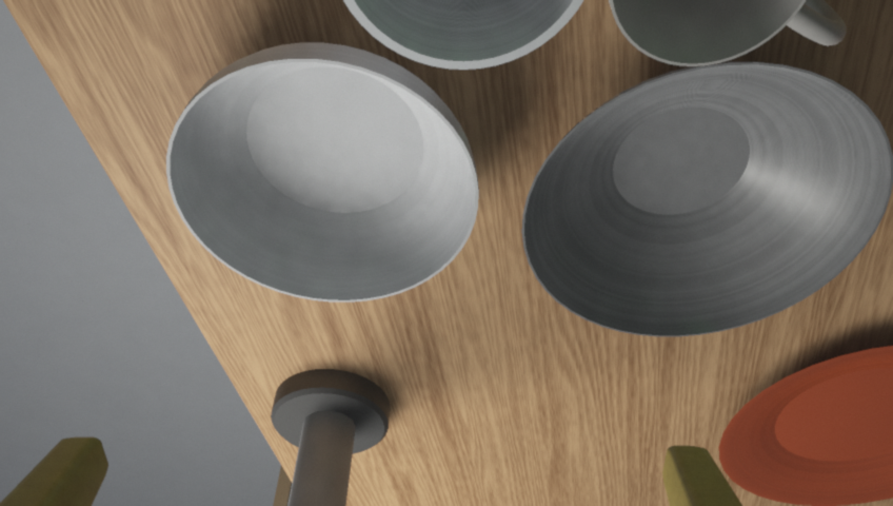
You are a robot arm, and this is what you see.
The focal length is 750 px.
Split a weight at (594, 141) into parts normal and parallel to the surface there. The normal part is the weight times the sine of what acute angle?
52 degrees
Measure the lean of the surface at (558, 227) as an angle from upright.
48 degrees
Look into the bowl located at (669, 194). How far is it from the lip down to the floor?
49 millimetres
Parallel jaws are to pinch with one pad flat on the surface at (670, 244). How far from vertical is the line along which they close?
36 degrees
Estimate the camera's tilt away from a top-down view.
44 degrees
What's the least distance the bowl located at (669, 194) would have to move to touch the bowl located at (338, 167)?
23 millimetres
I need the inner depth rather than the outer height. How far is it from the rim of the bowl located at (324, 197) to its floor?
44 millimetres
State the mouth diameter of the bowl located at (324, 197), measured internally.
151 millimetres
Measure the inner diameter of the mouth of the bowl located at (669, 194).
178 millimetres
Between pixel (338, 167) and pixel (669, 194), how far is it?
189 millimetres
